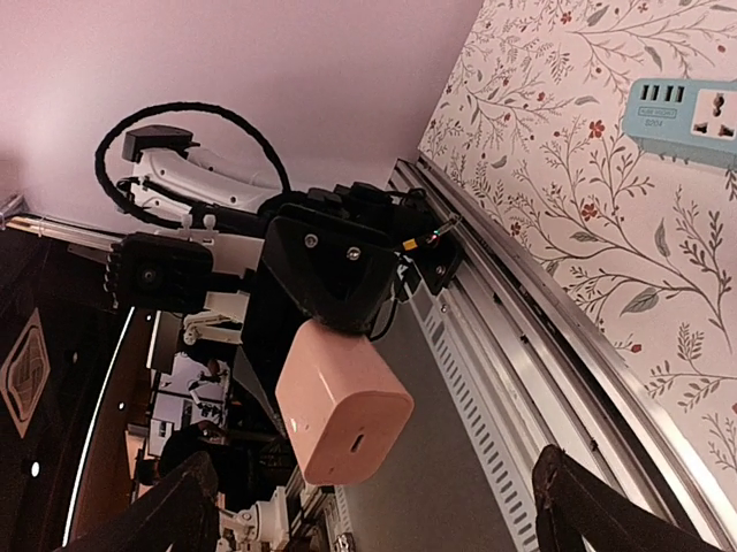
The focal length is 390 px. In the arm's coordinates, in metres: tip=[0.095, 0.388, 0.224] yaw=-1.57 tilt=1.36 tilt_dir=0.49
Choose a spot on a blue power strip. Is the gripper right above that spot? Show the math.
Blue power strip: at (679, 117)
Going straight down, the gripper lands at: (697, 438)
Offset right in the picture ≈ 0.091 m (as if seen from straight overhead; perspective puts the point's pixel left of the landing spot)
Offset up in the picture ≈ 0.176 m
Picture right, in the arm's axes = (cos(yaw), sin(yaw)) = (cos(-1.57), sin(-1.57)) = (0.001, -1.000)
Picture up, in the arm's axes = (-sin(yaw), cos(yaw)) = (1.000, 0.001)
Move = offset right × picture right + offset up × picture up = 0.091 × (0.001, -1.000) + 0.176 × (1.000, 0.001) = (0.176, -0.091) m
New position = tip + move = (0.095, 0.388) + (0.176, -0.091) = (0.271, 0.297) m
Length of the move = √(0.176² + (-0.091)²) = 0.198 m
Lined up (within 0.02 m)? 0.198 ≥ 0.02, so no
